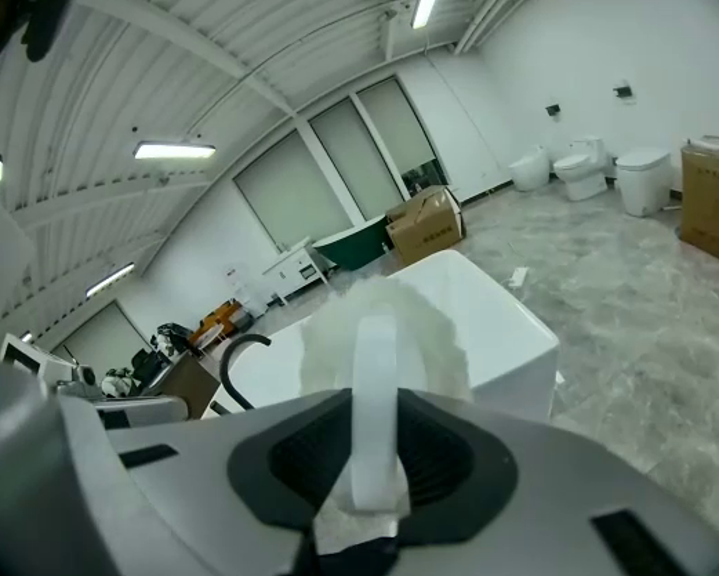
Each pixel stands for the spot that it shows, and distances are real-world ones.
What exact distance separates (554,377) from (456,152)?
12.570 ft

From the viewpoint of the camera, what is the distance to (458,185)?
3.207 m

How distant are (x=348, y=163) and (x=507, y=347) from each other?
149.57 inches

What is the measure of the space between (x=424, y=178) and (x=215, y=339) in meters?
5.043

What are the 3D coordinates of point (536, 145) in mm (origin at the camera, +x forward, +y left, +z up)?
(2246, -2755, 2284)

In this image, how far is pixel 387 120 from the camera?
298.8 centimetres

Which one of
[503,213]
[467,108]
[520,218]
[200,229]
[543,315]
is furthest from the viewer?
[200,229]

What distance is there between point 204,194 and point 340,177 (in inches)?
109.65

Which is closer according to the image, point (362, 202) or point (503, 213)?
point (503, 213)

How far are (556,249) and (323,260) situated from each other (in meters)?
3.555

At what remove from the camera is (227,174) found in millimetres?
3374

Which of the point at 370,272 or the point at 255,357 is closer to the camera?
the point at 255,357

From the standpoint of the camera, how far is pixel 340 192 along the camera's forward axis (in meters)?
3.482

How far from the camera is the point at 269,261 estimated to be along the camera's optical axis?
412.4 cm

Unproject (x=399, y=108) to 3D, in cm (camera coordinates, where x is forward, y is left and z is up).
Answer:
(288.0, -63.6, 309.6)

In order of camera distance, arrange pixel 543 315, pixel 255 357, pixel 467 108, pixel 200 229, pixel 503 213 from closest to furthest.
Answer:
pixel 543 315 → pixel 255 357 → pixel 503 213 → pixel 467 108 → pixel 200 229

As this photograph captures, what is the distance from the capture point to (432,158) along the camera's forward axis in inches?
126.14

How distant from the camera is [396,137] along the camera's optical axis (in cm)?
310.3

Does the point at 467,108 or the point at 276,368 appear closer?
the point at 276,368

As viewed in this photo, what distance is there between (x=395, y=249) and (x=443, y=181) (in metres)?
1.652

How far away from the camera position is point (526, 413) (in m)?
0.440

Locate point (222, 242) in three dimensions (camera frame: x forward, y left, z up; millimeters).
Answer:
(3941, 2877, 949)

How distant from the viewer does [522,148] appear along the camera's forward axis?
2.560 metres
